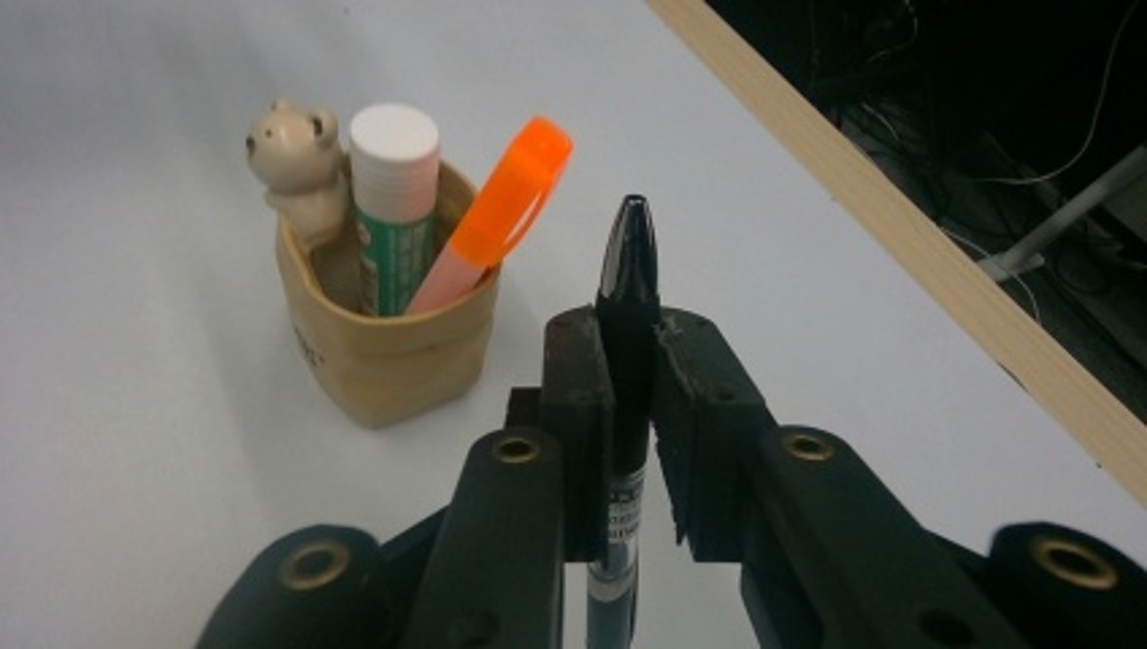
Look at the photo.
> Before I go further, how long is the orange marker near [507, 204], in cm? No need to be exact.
6 centimetres.
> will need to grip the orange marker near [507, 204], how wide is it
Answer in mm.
16 millimetres.
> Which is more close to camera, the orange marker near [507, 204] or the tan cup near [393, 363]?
The orange marker.
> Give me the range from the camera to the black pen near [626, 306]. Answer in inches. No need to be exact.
4 inches.
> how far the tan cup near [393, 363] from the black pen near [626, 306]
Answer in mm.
112 millimetres.
